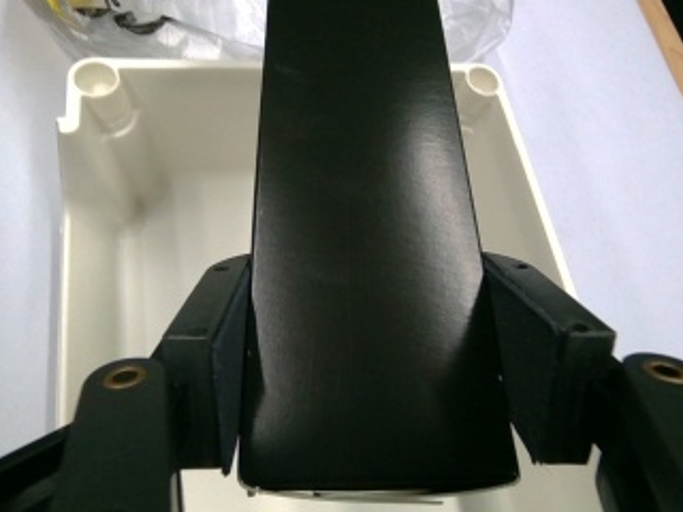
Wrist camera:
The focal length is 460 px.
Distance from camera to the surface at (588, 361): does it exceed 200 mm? Nope.
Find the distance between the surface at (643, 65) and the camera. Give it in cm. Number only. 38.5
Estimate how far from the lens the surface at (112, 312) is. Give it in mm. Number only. 224
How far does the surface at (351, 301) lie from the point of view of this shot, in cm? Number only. 8.6
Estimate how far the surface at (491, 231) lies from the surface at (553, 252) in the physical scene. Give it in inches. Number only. 1.6
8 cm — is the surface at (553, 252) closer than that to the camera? Nope.
